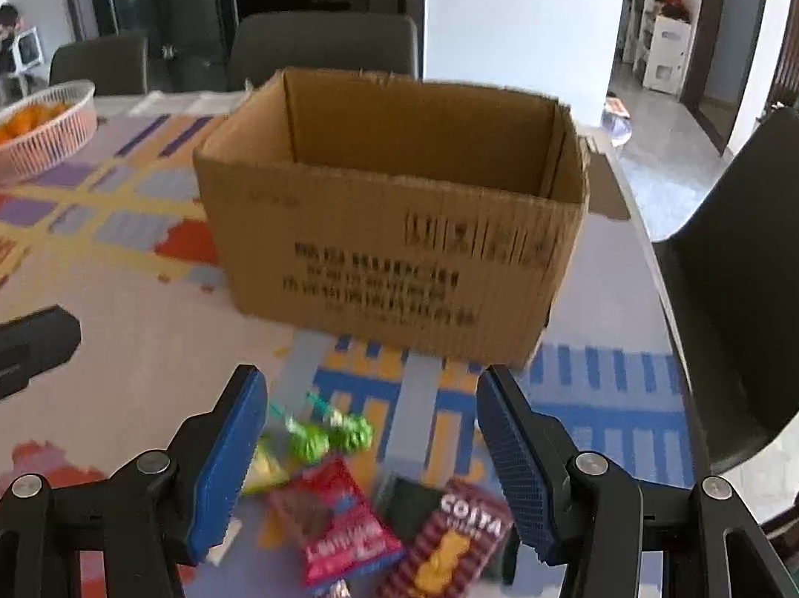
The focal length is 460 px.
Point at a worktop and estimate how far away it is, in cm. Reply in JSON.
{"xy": [143, 371], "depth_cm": 31.6}
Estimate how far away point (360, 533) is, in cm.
20.9
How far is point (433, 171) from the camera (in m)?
0.384
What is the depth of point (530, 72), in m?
1.293
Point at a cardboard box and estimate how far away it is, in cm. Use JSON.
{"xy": [403, 253], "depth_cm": 26.1}
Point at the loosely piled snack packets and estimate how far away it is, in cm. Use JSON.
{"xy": [351, 527], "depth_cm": 21.2}
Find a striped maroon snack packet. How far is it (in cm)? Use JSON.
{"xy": [444, 556], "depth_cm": 20.2}
